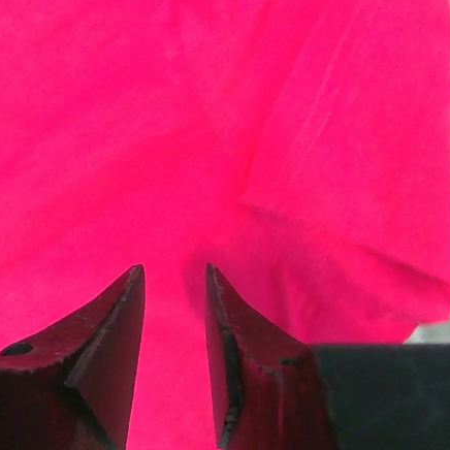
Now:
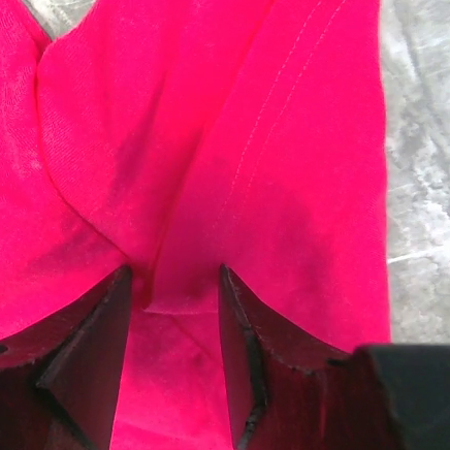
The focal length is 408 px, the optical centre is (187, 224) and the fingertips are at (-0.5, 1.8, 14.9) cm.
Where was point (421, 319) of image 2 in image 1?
out of view
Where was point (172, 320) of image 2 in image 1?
[256, 220]
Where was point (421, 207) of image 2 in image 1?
out of view
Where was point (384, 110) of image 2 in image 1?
out of view
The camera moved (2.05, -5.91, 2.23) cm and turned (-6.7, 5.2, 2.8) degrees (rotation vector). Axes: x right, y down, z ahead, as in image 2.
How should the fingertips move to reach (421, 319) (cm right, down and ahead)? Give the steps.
Match in image 1: out of view, so can't triangulate
Estimated depth ≈ 18.3 cm
Right of the camera = (x - centre x) · depth / focal length = (421 - 187) · 18.3 / 408 = 10.5 cm
Down from the camera = (y - centre y) · depth / focal length = (319 - 224) · 18.3 / 408 = 4.3 cm
From the fingertips = (right, down, depth) - fingertips = (10.5, 4.3, 18.3) - (-0.5, 1.8, 14.9) = (11.0, 2.5, 3.4) cm
Would the fingertips close on that exact spot? no
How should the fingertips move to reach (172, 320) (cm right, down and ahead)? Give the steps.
Match in image 1: (256, 220)
Lens distortion: small
Corrected for the turn = (256, 220) rotated by (6.7, -5.2, -2.8) degrees = (217, 170)
Shift in y = 170 - 320 = -150 px
Pixels from centre = 170 - 224 = -54 px
Depth = (focal length · move down - pixels from centre · move ahead) / shift = (408 · (-5.91) - (-54) · 2.23) / (-150) = (-2411.28 - (-120.42)) / (-150) = -2290.86 / (-150) = 15.3 cm
Right of the camera = (x - centre x) · depth / focal length = (172 - 187) · 15.3 / 408 = -0.6 cm
Down from the camera = (y - centre y) · depth / focal length = (320 - 224) · 15.3 / 408 = 3.6 cm
From the fingertips = (right, down, depth) - fingertips = (-0.6, 3.6, 15.3) - (-0.5, 1.8, 14.9) = (-0.1, 1.8, 0.4) cm
Would the fingertips close on that exact spot? maybe
